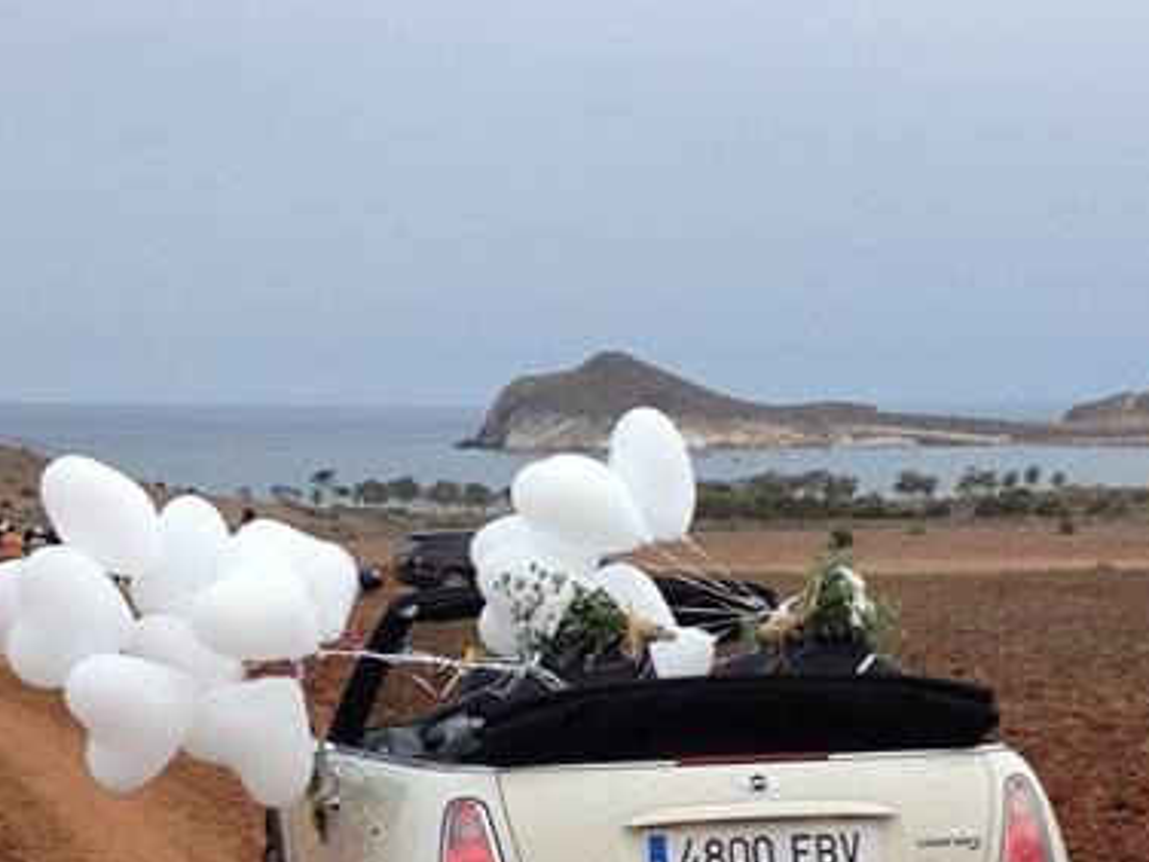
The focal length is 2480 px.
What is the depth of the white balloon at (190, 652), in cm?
747.7
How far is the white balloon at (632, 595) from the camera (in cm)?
782.0
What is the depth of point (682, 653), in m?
7.555
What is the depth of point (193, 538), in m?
7.941
